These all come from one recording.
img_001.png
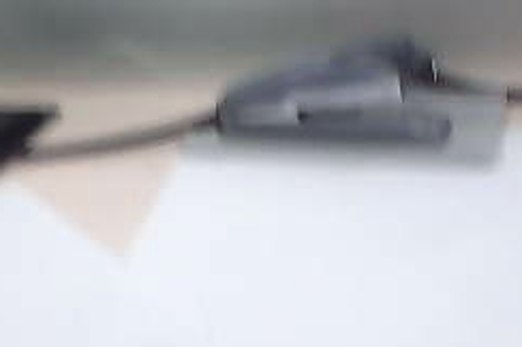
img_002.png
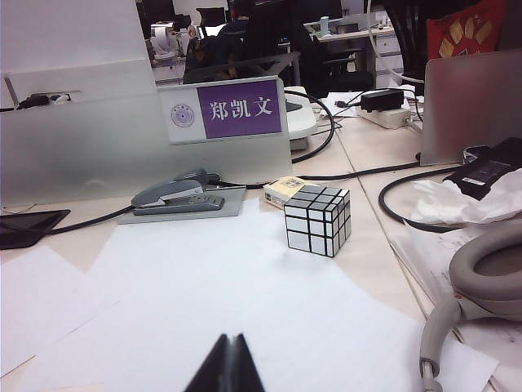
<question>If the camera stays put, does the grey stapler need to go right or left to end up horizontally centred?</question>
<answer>right</answer>
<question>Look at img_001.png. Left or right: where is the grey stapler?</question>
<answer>right</answer>
